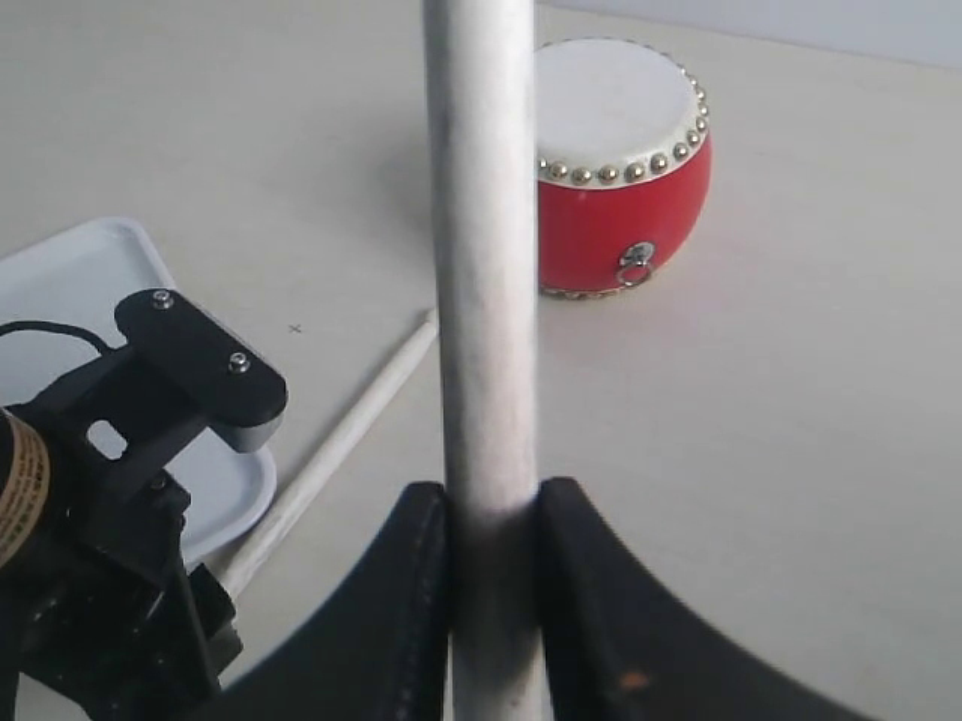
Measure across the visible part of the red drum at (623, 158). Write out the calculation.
Physical span ~ 14.0 cm
Edge pixels: (622, 40), (626, 286)
Span in the image = sqrt((626 - 622)**2 + (286 - 40)**2) = 246 px
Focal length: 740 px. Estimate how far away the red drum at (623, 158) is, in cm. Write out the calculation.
Distance from the camera = focal length * physical span / span in the image = 740 * 14.0 / 246 = 42.1 cm
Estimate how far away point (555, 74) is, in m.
0.409
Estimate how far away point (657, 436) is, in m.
0.392
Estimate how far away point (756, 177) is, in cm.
50.3
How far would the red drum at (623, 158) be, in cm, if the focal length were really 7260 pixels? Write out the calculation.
Distance from the camera = focal length * physical span / span in the image = 7260 * 14.0 / 246 = 413.2 cm
